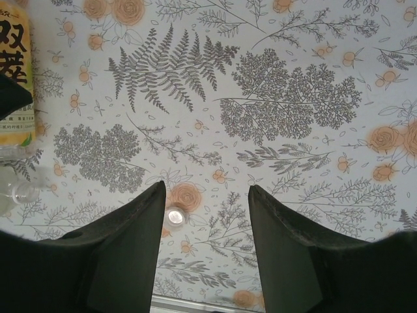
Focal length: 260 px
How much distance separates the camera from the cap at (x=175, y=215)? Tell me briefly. 33.3 cm or so.
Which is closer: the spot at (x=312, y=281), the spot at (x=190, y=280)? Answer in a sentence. I'd say the spot at (x=312, y=281).
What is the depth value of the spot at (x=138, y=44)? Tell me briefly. Approximately 30.2 cm.
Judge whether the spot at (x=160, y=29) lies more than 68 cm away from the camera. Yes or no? no
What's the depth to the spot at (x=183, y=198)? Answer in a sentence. The camera is 32.9 cm from the spot at (x=183, y=198).
